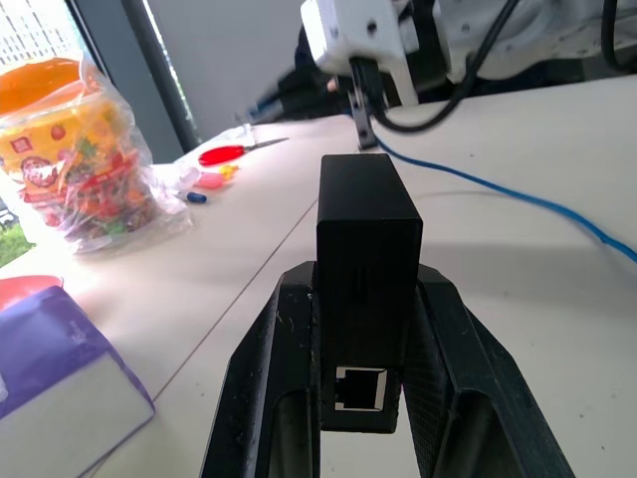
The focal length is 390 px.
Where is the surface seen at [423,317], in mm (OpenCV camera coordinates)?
(19, 14, 73)

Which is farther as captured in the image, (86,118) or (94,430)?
(86,118)

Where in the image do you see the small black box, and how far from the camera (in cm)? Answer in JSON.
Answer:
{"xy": [365, 259], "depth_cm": 7.5}

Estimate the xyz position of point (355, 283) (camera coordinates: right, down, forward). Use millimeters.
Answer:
(7, 8, 77)

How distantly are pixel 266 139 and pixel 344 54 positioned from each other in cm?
58.2

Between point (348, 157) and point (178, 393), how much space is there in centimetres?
21.6

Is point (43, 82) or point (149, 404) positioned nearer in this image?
point (149, 404)

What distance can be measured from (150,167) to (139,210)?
0.210ft

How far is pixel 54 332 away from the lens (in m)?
0.229

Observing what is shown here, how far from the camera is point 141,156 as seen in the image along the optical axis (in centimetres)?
48.8

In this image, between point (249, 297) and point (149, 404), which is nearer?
point (149, 404)

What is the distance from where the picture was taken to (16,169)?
40.5 cm

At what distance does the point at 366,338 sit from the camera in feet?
0.271

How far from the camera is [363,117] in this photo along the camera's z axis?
0.229 meters

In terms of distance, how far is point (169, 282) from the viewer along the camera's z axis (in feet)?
1.255

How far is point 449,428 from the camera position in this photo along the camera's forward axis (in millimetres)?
62

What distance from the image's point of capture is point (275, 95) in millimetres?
263

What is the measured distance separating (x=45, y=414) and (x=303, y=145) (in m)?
0.542
